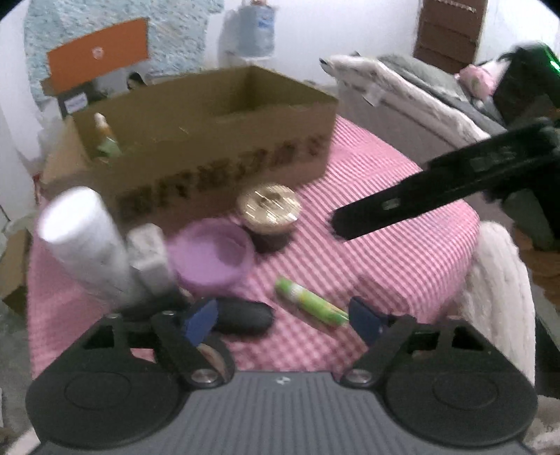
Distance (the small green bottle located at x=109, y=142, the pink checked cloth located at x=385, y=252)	39 centimeters.
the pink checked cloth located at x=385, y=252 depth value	26 centimeters.
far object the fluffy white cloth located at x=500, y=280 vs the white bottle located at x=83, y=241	The fluffy white cloth.
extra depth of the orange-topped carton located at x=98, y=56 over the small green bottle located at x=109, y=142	36 centimeters.
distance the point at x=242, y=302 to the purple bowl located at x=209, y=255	7 centimeters.
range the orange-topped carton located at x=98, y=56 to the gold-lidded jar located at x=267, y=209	111 centimeters.
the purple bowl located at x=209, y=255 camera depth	25 centimeters.
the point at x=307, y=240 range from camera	27 centimeters.
